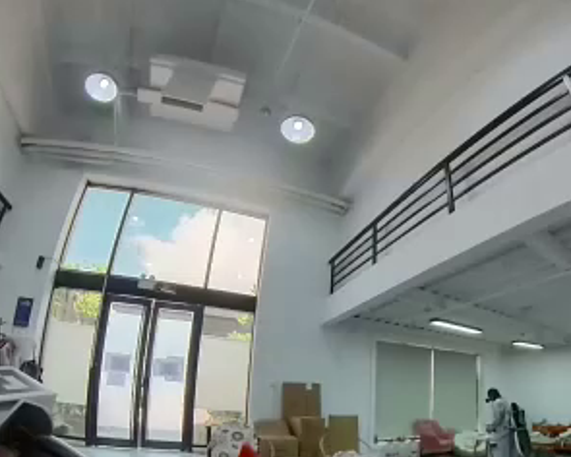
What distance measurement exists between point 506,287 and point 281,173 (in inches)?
151.45

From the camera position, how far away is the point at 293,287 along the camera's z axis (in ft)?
14.96

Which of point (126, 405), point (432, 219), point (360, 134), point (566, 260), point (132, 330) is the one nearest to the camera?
point (566, 260)

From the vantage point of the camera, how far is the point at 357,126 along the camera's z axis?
15.521 ft

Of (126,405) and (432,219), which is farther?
(126,405)

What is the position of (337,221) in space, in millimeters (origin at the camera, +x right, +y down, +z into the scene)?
(905, -140, 5296)

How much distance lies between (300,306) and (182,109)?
333.9cm

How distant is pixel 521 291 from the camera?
2.74 metres

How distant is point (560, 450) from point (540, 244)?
169.38 inches

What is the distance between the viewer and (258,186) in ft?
16.84

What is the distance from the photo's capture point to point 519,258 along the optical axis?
2.23 metres

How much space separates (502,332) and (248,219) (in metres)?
4.72

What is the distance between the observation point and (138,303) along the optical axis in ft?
13.54

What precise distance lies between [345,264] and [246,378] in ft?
7.39

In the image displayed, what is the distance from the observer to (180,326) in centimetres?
412.0

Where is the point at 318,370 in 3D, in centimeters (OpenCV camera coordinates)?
(43.2, 210.0, 403.0)

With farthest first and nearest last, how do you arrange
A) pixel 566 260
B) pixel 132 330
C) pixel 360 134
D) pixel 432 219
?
pixel 360 134 > pixel 132 330 > pixel 432 219 > pixel 566 260

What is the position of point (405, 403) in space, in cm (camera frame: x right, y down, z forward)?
(203.9, 298.4, 414.8)

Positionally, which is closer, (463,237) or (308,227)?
(463,237)

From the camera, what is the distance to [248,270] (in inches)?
185.19

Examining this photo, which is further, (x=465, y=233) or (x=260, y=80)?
(x=260, y=80)

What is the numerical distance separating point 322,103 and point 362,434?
5148 mm

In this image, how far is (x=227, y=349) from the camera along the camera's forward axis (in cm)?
408.5
